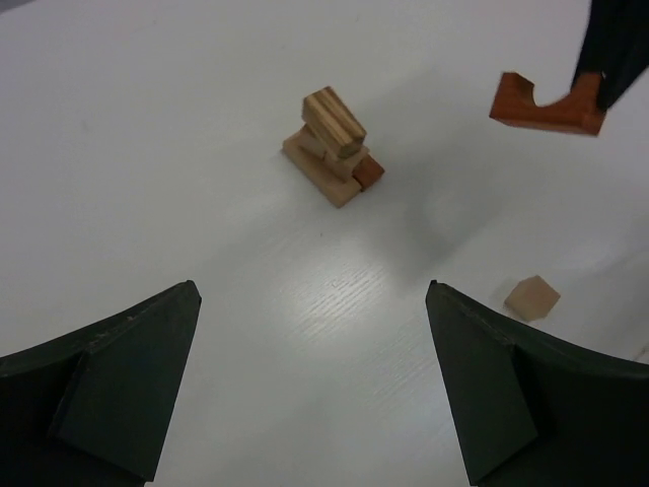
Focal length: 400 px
Operator: If a radar at the camera scanned the scene, which of the small tan cube at (532,297) or the reddish-brown arch block at (545,118) would give the longer echo delay?
Robot: the small tan cube
Operator: Suppose two copies of the small tan cube at (532,297) slid sideways at the same speed in opposite directions. Which way, right or left, is the one that exits the photo first going?
Robot: right
Operator: If each object's y is its pixel distance from the top edge of the image, which is farther from zero, the reddish-brown arch block at (545,118) or the small tan cube at (532,297)?
Robot: the small tan cube
Operator: If a tag for the gripper must sit beside it facing the reddish-brown arch block at (545,118), should it go on the gripper's right or left side?
Robot: right
